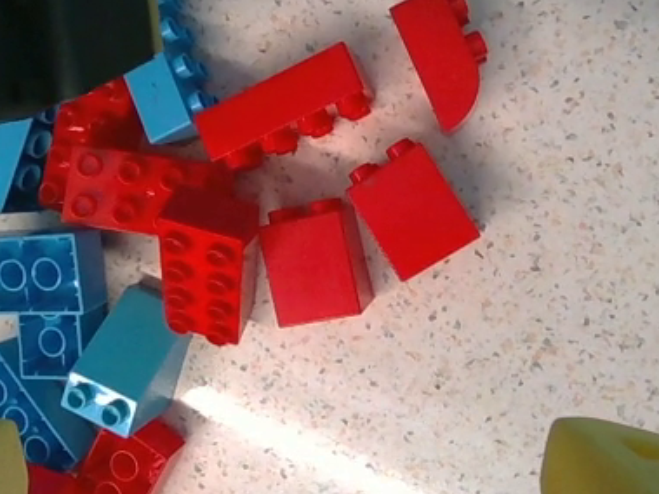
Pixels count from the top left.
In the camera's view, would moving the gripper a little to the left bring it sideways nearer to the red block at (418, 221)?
no

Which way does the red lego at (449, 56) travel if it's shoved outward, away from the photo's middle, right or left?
right

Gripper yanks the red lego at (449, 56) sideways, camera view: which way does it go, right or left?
left

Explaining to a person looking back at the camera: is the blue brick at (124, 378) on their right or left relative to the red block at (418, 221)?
right

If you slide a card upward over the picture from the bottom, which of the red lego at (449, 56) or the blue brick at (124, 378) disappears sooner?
the blue brick

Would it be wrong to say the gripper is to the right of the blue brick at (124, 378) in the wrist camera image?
no

